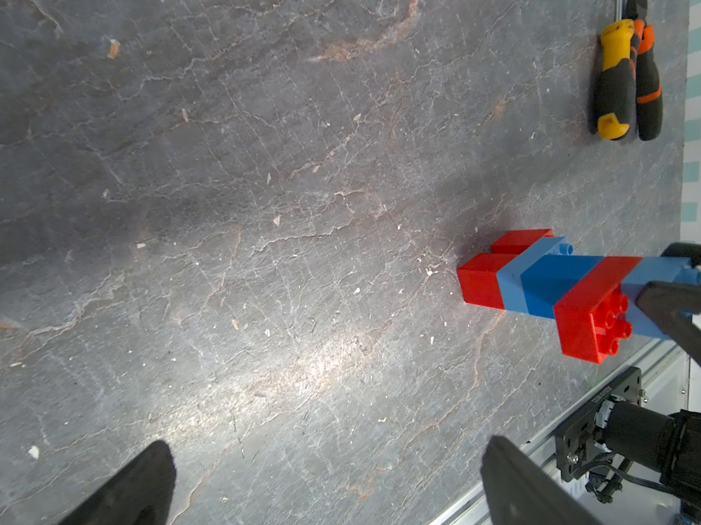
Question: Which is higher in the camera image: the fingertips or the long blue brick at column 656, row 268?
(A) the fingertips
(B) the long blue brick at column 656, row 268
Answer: B

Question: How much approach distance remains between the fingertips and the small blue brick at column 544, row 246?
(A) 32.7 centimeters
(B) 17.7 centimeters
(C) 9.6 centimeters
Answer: B

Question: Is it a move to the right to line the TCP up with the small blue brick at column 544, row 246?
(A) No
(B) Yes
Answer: B

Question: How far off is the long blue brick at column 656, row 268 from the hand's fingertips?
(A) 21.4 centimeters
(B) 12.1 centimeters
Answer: A

